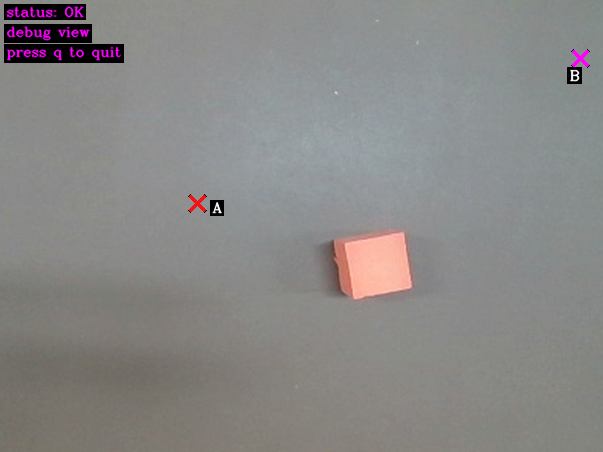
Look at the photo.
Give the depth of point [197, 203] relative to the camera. 64.1 centimetres
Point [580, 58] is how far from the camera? 68.9 centimetres
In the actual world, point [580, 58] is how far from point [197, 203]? 44.9 centimetres
